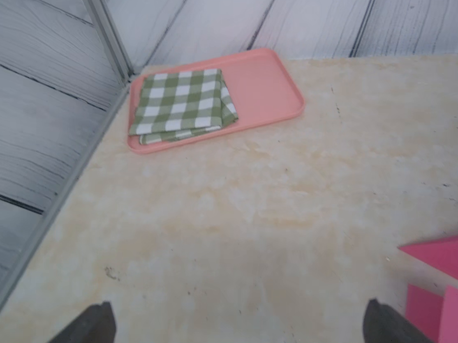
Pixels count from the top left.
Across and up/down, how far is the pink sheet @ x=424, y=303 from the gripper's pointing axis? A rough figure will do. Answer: The gripper should go 19 centimetres right and 15 centimetres down.
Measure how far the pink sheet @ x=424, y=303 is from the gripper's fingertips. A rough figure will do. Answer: Estimated at 26 centimetres.
